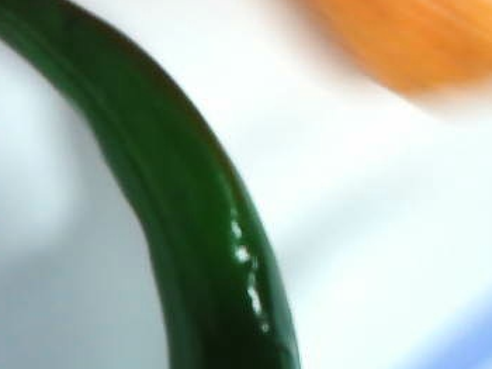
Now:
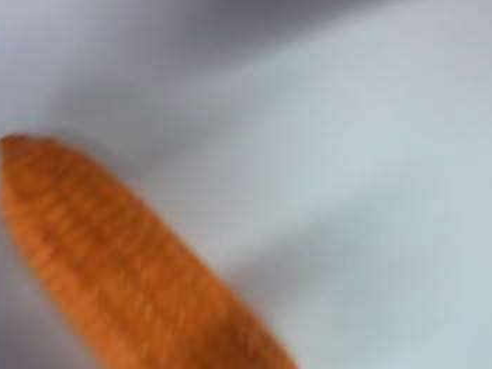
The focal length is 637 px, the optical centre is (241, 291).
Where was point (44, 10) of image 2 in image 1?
out of view
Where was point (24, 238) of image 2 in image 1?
out of view
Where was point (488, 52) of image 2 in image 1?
out of view
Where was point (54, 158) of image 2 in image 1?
out of view
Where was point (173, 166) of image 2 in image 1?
out of view
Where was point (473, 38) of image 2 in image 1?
out of view
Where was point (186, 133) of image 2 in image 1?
out of view
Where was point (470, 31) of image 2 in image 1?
out of view
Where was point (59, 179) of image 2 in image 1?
out of view
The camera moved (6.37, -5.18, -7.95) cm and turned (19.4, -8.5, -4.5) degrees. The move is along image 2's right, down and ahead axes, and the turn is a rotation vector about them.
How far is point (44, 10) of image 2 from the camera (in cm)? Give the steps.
In image 1: out of view, so can't triangulate
Depth ~ 23.5 cm
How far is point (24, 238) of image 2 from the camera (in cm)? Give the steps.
In image 1: out of view, so can't triangulate
Depth ~ 19.1 cm
